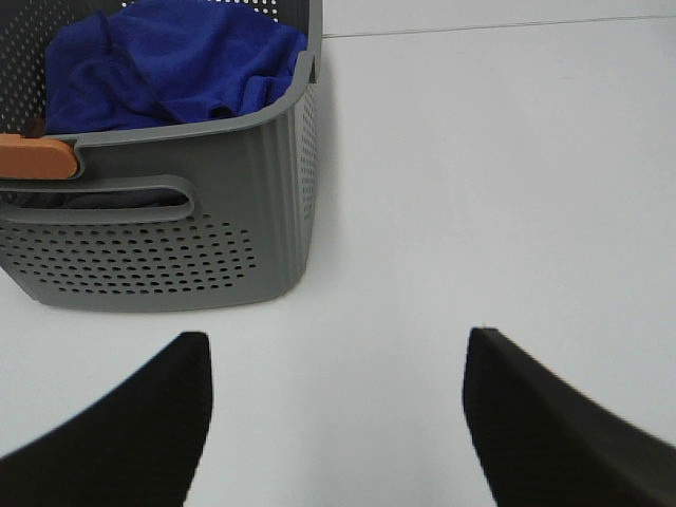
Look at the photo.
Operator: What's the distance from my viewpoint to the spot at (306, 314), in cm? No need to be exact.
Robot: 42
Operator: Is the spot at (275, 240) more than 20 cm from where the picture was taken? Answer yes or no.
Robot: Yes.
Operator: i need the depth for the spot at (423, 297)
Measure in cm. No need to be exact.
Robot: 42
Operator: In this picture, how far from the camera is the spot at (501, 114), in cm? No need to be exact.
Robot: 58
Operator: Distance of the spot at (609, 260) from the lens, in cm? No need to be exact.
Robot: 45
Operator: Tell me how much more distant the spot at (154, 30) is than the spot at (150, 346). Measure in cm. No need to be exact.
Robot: 14
